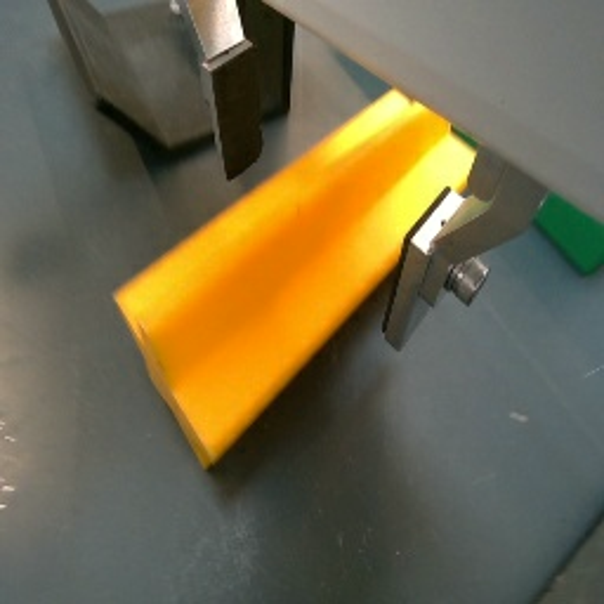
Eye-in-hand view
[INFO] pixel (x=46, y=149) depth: 7.7 inches
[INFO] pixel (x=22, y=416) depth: 5.3 inches
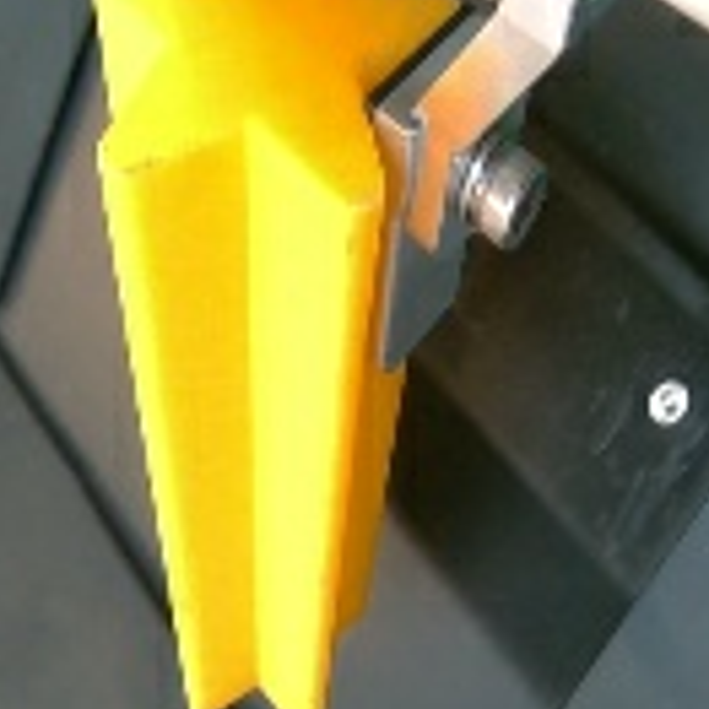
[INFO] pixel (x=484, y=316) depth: 11.7 inches
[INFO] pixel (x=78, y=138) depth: 15.5 inches
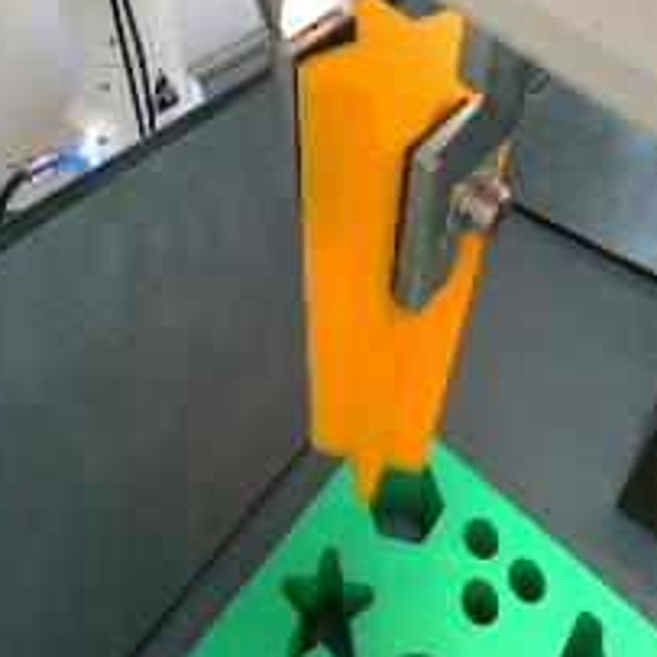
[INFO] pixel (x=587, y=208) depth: 21.8 inches
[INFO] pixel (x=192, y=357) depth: 14.6 inches
